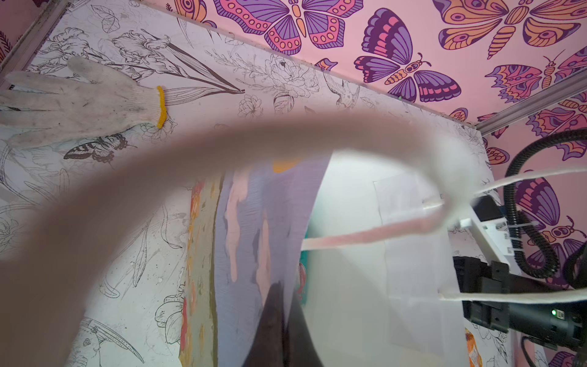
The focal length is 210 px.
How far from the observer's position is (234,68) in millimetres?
454

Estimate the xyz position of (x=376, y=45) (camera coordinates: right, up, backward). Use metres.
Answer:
(0.234, 0.307, -0.504)

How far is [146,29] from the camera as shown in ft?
1.373

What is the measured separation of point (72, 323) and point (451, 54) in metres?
0.863

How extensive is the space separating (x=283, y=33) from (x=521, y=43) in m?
0.552

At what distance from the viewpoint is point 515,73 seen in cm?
54.2

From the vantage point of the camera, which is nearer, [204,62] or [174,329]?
[174,329]

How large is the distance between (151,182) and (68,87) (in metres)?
0.197

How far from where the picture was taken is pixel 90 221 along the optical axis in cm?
29.4

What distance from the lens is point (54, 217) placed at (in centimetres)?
28.4

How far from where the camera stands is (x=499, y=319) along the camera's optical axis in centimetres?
22.0

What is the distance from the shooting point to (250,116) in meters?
0.430

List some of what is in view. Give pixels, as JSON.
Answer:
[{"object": "blurred cord handle", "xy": [286, 136]}]

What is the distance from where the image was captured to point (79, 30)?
0.375 m

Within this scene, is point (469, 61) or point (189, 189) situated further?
point (469, 61)

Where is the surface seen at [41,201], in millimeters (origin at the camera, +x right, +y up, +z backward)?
(-333, -28, -285)

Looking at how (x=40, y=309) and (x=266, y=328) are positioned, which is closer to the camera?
(x=266, y=328)

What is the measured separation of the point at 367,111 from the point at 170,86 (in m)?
0.462
